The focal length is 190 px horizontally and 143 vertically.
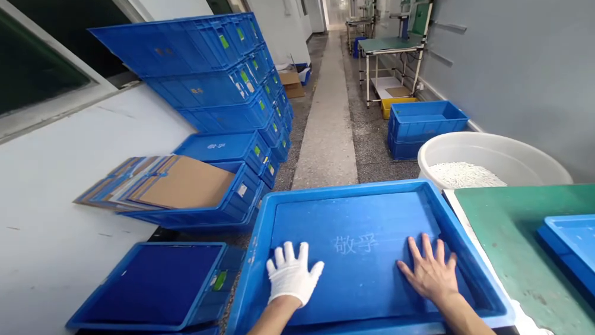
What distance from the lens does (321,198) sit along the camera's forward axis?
642 millimetres

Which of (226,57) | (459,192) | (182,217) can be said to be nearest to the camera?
(459,192)

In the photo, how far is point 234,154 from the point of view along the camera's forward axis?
4.744 feet

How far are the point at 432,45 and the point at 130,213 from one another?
2902 millimetres

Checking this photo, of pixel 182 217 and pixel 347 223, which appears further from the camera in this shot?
pixel 182 217

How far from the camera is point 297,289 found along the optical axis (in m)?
0.461

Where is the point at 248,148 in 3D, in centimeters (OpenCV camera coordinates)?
(-32.3, -18.3, 145.4)

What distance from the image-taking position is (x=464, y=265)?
415 mm

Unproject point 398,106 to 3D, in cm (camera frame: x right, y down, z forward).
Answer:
(85.7, -69.3, 143.3)

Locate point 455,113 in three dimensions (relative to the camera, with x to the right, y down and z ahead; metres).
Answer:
(1.381, -0.635, 1.364)

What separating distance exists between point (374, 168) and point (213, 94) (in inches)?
56.01

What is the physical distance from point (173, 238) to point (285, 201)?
4.823ft

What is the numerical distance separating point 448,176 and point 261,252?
1145 millimetres

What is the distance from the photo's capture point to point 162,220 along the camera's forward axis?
1448mm

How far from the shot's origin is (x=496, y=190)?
1.541 feet

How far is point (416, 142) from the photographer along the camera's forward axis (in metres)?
1.425

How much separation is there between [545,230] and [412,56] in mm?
2528

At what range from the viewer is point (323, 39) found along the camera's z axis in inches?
267.64

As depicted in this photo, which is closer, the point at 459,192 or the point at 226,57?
the point at 459,192

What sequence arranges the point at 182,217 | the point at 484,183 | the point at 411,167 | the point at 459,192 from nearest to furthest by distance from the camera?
the point at 459,192 → the point at 484,183 → the point at 182,217 → the point at 411,167

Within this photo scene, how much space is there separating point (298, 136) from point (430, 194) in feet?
6.212

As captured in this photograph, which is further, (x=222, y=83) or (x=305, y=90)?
(x=305, y=90)

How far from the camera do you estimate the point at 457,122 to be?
116.5cm
